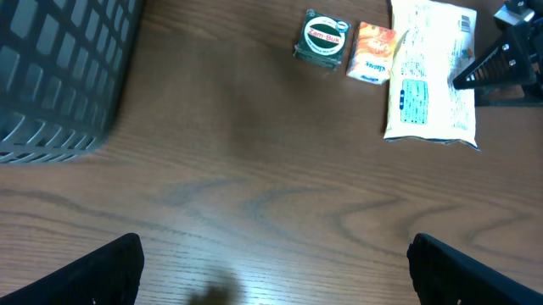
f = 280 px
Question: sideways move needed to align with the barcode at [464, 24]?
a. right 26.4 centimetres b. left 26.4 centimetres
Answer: a. right 26.4 centimetres

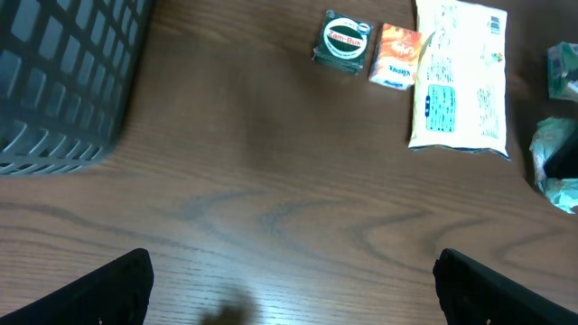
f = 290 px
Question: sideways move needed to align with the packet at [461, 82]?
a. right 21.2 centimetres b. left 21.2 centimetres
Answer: a. right 21.2 centimetres

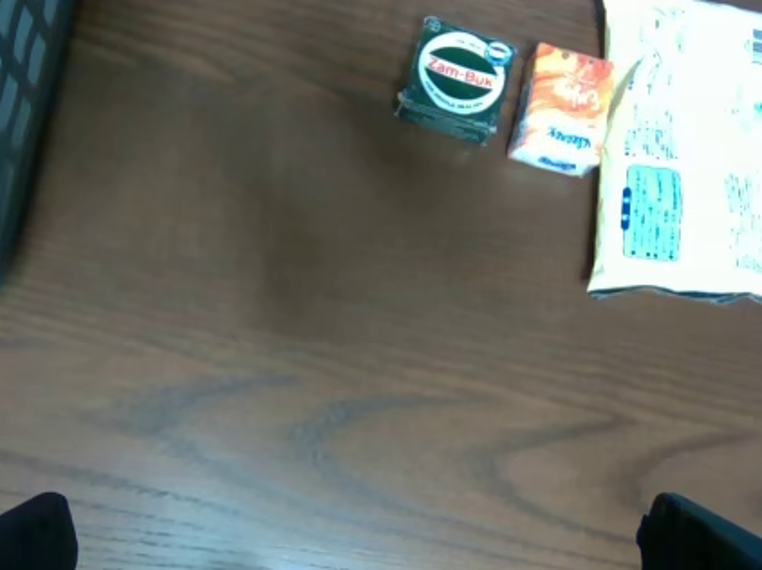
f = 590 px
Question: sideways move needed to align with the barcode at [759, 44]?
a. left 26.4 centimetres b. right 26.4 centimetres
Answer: b. right 26.4 centimetres

